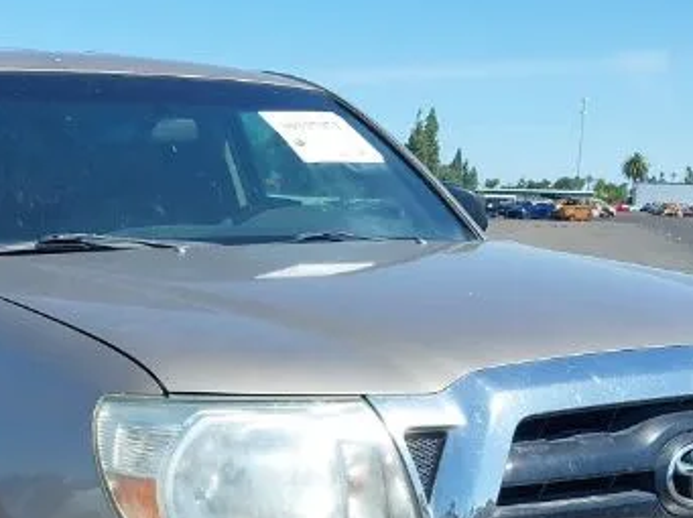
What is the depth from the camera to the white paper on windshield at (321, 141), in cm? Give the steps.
Opposite edges: (259, 114), (383, 160)
Real size across the line of sight ≈ 39.6 cm
Apparent size = √((383 - 259)² + (160 - 114)²) = 132 px
Focal length ≈ 1400 px
Distance from the camera = focal length · real size / apparent size = 1400 · 39.6 / 132 = 420.0 cm
